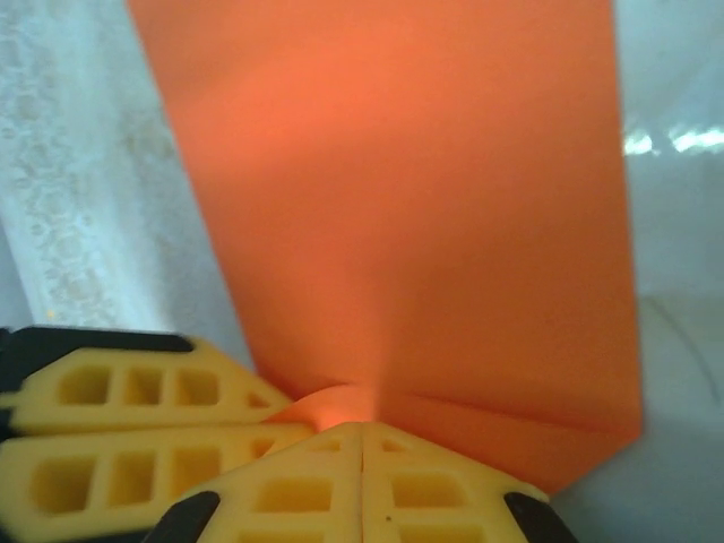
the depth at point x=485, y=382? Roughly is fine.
Roughly 70 mm.
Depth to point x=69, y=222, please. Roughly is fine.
Somewhere near 251 mm.
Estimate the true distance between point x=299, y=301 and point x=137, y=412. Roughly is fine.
About 41 mm, straight-line.
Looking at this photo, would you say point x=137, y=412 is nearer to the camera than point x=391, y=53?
nope
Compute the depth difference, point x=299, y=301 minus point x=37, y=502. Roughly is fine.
26 mm farther.
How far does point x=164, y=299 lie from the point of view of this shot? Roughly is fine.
I'd estimate 172 mm.
